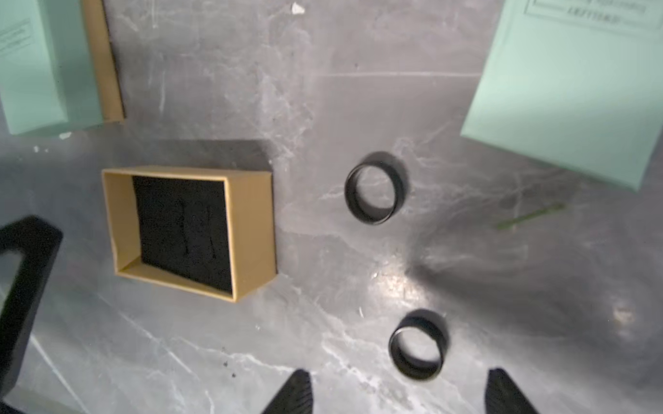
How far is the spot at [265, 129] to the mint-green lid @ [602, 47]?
5.0 in
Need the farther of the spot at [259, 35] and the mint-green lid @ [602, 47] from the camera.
the spot at [259, 35]
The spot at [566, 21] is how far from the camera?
3.1 in
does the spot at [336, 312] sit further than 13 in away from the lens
no
